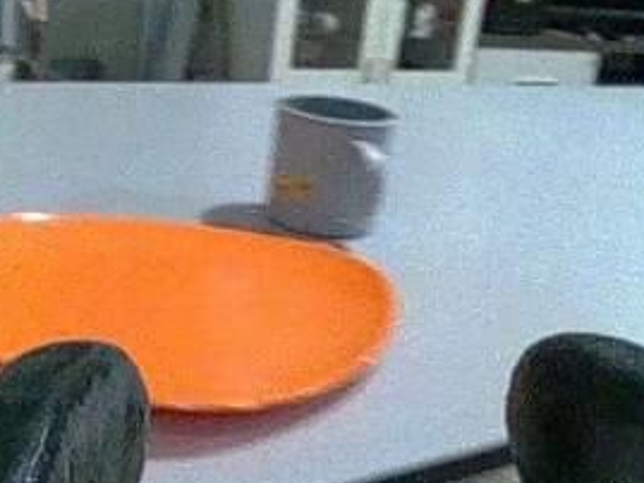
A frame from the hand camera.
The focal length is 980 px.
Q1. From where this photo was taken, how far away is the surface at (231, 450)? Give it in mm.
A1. 367 mm

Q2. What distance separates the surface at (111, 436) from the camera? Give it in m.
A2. 0.091 m

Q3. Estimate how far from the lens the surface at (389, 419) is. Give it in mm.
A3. 406 mm

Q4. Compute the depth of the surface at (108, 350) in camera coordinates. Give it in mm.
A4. 95 mm

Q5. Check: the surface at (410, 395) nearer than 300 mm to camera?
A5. no

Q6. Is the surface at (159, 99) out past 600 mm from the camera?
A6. yes

